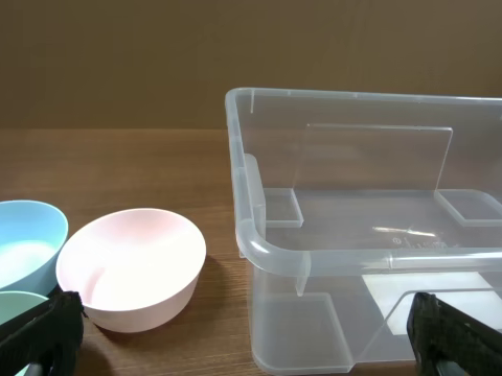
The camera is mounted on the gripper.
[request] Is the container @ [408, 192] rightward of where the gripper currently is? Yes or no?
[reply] yes
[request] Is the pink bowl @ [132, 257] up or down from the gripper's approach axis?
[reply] down
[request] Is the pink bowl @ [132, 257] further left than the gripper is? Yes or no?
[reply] yes
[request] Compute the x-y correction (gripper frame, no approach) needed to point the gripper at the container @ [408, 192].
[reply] right: 22.0 cm, down: 13.6 cm
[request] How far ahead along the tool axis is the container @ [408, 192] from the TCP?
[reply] about 34.3 cm
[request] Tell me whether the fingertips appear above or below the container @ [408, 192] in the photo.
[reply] below
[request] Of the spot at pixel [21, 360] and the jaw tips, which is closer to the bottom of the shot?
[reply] the spot at pixel [21, 360]
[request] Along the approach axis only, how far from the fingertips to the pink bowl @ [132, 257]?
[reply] about 19.6 cm
